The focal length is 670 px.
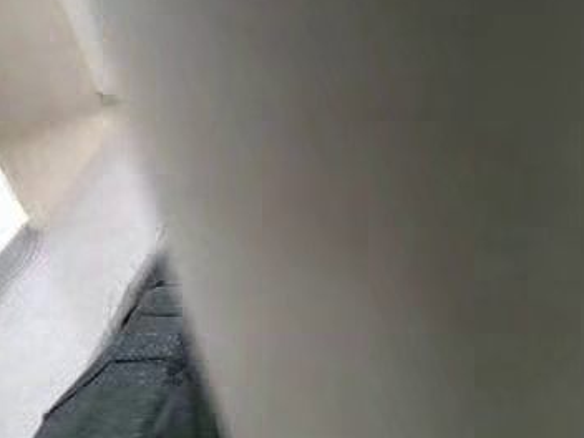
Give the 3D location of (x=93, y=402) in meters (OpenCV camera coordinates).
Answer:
(-0.019, 0.018, 0.067)

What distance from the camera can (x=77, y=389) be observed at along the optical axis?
2.75 inches

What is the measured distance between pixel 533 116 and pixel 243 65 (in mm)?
21

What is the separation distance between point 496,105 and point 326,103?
12 mm

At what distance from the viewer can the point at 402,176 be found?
0.156ft

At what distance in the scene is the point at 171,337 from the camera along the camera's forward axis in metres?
0.07

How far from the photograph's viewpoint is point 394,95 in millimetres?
45

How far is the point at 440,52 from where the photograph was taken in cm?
4.4

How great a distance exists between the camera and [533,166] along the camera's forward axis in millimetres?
46

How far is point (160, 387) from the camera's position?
6.8cm

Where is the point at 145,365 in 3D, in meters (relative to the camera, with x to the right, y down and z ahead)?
(-0.015, 0.015, 0.071)

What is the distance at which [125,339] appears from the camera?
75 millimetres

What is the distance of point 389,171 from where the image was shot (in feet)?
0.16

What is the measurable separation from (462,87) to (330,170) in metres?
0.01

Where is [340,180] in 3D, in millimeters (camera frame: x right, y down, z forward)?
(4, -3, 49)

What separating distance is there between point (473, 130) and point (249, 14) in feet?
0.06
